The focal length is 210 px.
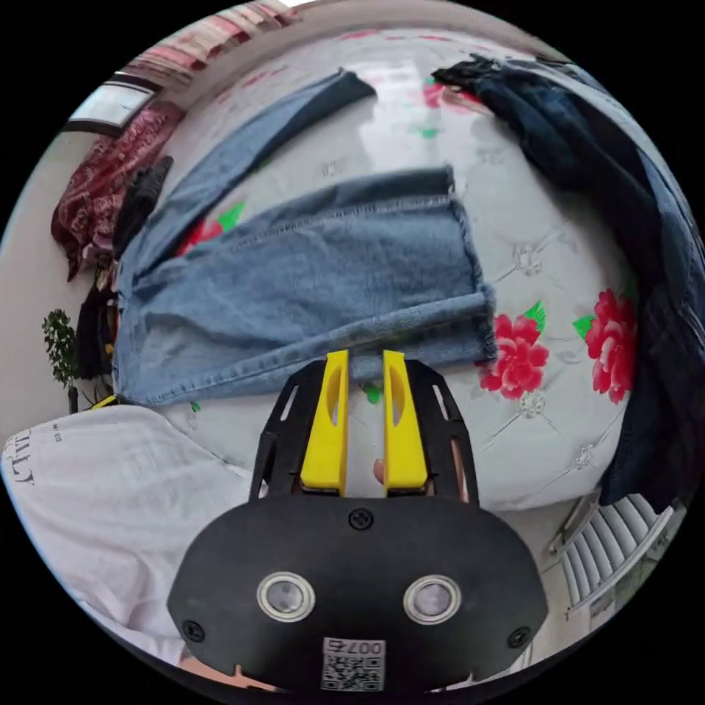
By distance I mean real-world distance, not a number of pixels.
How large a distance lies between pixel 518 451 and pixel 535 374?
0.262 ft

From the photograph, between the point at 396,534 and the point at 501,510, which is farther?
the point at 501,510

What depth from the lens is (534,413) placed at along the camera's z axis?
0.154 m

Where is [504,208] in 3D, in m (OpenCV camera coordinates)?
(0.158, -0.157, 0.146)

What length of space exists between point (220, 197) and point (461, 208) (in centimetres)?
38.7

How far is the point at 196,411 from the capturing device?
0.290 meters

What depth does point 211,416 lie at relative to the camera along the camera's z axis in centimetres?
27.6

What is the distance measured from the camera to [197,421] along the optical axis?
0.959ft

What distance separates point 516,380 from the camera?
0.521 ft

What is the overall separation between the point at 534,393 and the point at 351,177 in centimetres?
30.7

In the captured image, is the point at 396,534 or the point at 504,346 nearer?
the point at 396,534

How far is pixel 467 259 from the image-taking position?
154 millimetres

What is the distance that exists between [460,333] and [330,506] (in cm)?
15.9

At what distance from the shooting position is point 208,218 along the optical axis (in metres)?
0.267

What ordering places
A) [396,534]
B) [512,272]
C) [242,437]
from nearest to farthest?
1. [396,534]
2. [512,272]
3. [242,437]

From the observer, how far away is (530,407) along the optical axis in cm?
15.5

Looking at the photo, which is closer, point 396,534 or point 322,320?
point 396,534

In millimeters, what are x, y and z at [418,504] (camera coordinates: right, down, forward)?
(18, 39, 46)

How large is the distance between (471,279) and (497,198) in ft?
0.371

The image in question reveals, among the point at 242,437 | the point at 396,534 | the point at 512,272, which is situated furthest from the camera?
the point at 242,437

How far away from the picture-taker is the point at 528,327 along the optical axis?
0.152 meters

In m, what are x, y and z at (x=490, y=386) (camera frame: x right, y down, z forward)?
(0.127, 0.024, 0.167)

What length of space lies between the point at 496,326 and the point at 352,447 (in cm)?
18.7
